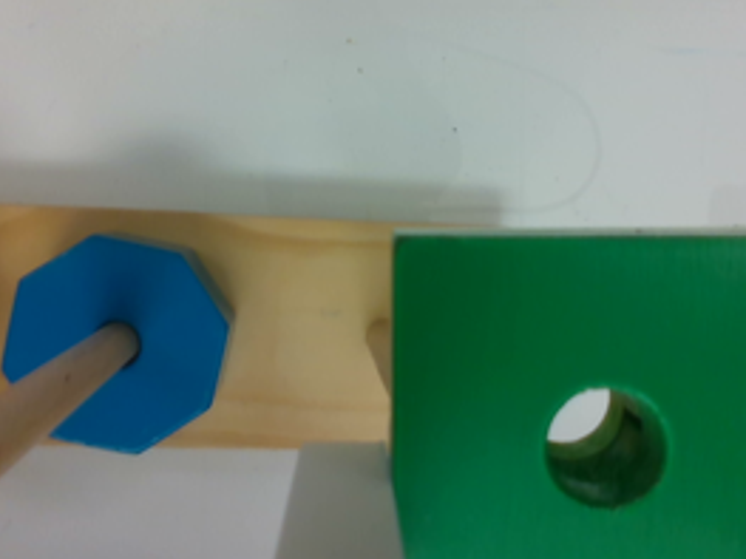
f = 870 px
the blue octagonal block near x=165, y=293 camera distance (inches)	11.4
